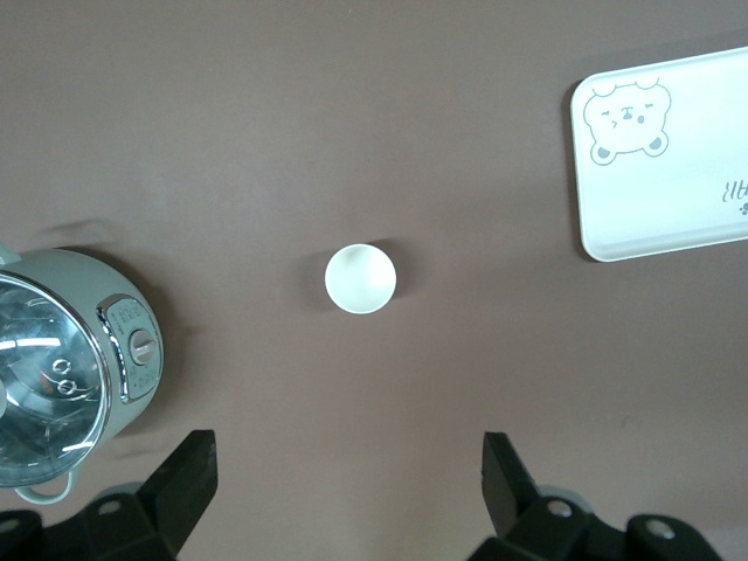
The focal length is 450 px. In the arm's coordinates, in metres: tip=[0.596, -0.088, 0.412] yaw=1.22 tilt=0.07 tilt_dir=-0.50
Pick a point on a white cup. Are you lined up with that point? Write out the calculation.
White cup: at (359, 275)
Where the gripper would land: (371, 293)
Gap right in the picture ≈ -0.013 m
Gap up in the picture ≈ 0.020 m
Picture right, in the arm's axes = (cos(yaw), sin(yaw)) = (cos(1.22), sin(1.22)) = (0.344, 0.939)
Picture up, in the arm's axes = (-sin(yaw), cos(yaw)) = (-0.939, 0.344)
Move = gap right × picture right + gap up × picture up = -0.013 × (0.344, 0.939) + 0.020 × (-0.939, 0.344) = (-0.023, -0.005) m
Goal = tip + move = (0.596, -0.088) + (-0.023, -0.005) = (0.573, -0.093) m
Distance to move = √((-0.023)² + (-0.005)²) = 0.024 m
Lined up (within 0.02 m)? 0.024 ≥ 0.02, so no
